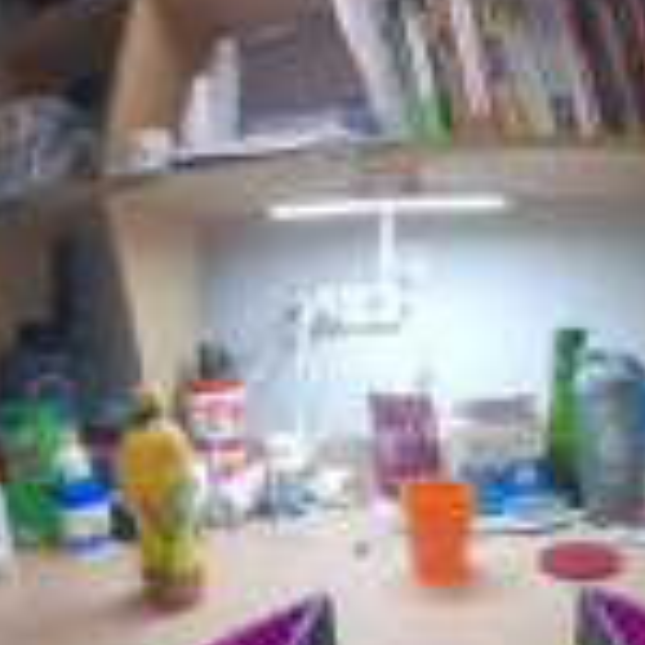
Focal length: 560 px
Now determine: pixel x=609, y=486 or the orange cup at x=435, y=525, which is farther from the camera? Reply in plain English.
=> Pixel x=609, y=486 is deeper.
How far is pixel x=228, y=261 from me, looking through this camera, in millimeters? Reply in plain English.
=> Roughly 1093 millimeters from the viewpoint.
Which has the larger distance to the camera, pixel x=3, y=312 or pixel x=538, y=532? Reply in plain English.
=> My answer is pixel x=3, y=312.
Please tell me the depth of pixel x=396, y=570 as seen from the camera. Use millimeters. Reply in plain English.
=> I'd say 554 millimeters.
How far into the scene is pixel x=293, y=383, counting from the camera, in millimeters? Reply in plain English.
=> About 1040 millimeters from the camera.
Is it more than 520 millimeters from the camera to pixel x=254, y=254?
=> Yes
